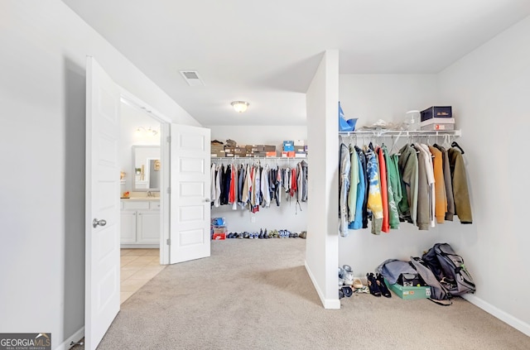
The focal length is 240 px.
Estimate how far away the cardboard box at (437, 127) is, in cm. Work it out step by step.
Opposite edges: (420, 127), (454, 127)
True size ≈ 36.1 cm
Apparent size = 454 − 420 = 34 px
Distance from the camera = focal length × true size ÷ apparent size = 240 × 36.1 ÷ 34 = 254.8 cm
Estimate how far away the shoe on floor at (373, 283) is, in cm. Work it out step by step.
Opposite edges: (369, 272), (376, 296)
True size ≈ 27.4 cm
Apparent size = √((376 − 369)² + (296 − 272)²) = 25 px
Distance from the camera = focal length × true size ÷ apparent size = 240 × 27.4 ÷ 25 = 263.0 cm
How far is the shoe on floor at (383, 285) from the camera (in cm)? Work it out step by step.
Opposite edges: (376, 273), (388, 297)
True size ≈ 29.5 cm
Apparent size = √((388 − 376)² + (297 − 273)²) = 27 px
Distance from the camera = focal length × true size ÷ apparent size = 240 × 29.5 ÷ 27 = 262.2 cm
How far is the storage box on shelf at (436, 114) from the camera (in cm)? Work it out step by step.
Opposite edges: (420, 114), (452, 110)
True size ≈ 34.0 cm
Apparent size = √((452 − 420)² + (114 − 110)²) = 32 px
Distance from the camera = focal length × true size ÷ apparent size = 240 × 34.0 ÷ 32 = 255.0 cm
